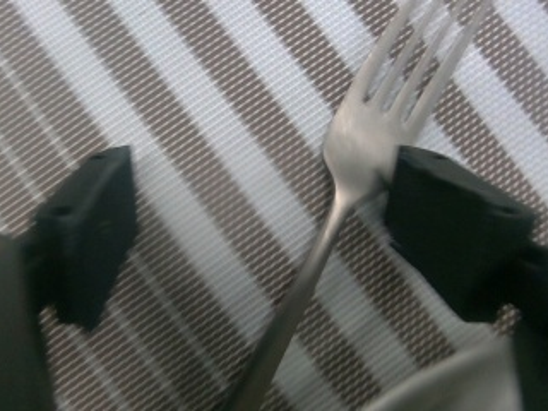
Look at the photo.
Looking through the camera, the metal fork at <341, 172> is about 4.1 inches away.
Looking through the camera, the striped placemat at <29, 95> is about 3.8 inches away.
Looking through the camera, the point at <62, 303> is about 2.5 inches away.
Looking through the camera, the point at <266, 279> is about 4.0 inches away.
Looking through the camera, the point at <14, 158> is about 3.8 inches away.
